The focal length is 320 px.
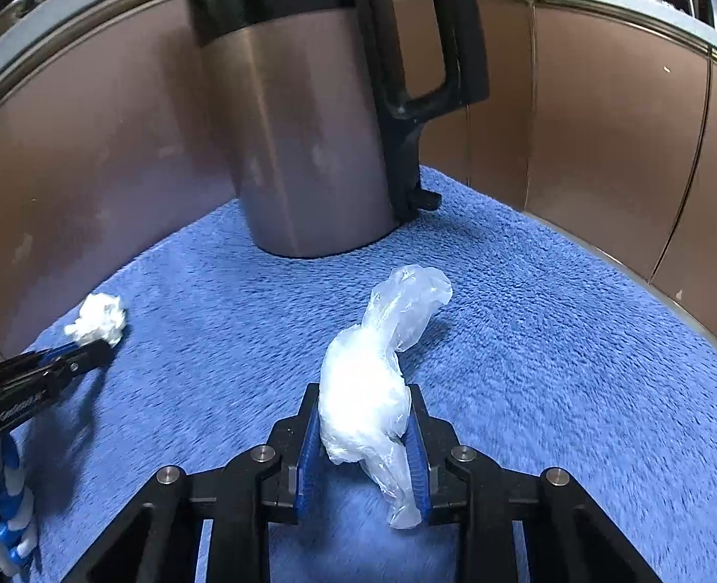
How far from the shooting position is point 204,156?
296 millimetres

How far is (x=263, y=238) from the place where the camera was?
231 mm

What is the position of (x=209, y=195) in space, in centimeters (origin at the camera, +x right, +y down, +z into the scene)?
(-17.0, -11.3, 32.4)

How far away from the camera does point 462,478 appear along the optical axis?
2.70 inches

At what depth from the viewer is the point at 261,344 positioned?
0.174 metres

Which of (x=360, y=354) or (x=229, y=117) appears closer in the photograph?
(x=360, y=354)

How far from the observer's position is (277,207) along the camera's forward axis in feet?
0.671

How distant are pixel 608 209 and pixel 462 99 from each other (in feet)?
2.457

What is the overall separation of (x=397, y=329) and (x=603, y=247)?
86.6 centimetres

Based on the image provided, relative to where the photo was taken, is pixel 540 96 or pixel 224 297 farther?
pixel 540 96

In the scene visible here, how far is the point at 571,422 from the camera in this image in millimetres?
111

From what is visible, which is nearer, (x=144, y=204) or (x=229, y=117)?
(x=229, y=117)

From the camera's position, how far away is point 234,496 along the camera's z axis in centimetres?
5.9

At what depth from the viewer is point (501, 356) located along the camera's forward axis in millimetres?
144

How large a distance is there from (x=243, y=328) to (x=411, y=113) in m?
0.165

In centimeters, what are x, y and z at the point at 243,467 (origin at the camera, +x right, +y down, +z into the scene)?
(-3.0, 4.5, 6.9)

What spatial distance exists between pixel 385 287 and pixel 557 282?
0.381 feet
